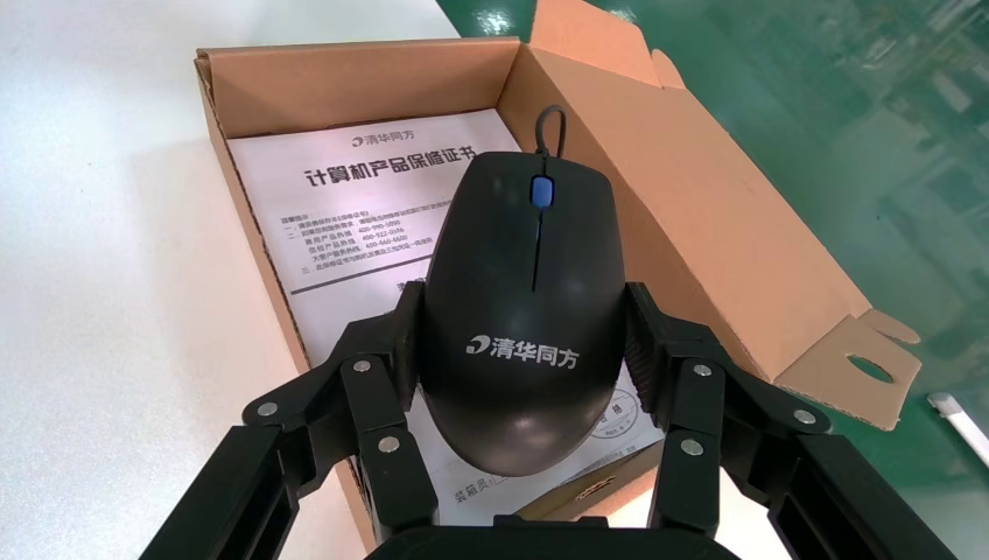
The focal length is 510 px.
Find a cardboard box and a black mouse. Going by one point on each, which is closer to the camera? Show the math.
Cardboard box: at (733, 263), depth ≈ 27.4 cm
Black mouse: at (520, 344), depth ≈ 12.7 cm
Comparison: 12.7 < 27.4
Closer to the camera: black mouse
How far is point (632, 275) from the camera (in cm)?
27.0
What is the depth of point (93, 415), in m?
0.181
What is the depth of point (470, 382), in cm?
12.9
